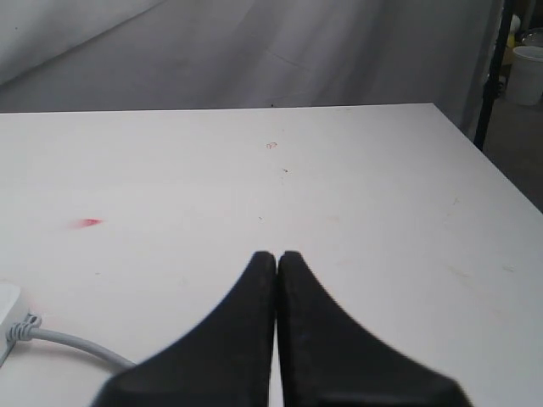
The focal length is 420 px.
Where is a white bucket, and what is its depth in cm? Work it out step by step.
Location: (528, 75)
Opposite edges: (524, 46), (524, 105)
Apparent size = 105 − 46 = 59 px
True size ≈ 37.5 cm
Depth = focal length × true size / apparent size = 420 × 37.5 / 59 = 266.9 cm
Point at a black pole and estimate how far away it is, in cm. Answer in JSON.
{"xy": [495, 77], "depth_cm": 91.0}
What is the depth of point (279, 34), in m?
0.904
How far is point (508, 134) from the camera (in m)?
2.245
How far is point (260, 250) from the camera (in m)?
0.393
